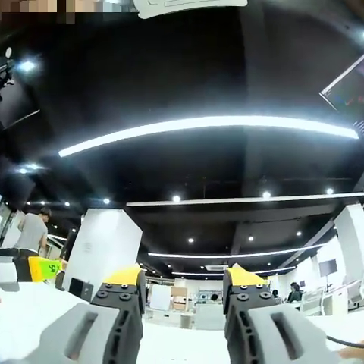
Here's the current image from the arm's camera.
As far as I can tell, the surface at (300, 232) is 3.92 meters from the camera.
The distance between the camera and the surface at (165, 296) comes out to 1.94 meters.
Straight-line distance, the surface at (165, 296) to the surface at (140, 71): 3.18 meters.
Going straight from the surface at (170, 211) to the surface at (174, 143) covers 1.78 meters.
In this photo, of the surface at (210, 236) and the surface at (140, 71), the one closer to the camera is the surface at (140, 71).
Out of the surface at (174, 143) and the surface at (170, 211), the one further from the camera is the surface at (170, 211).
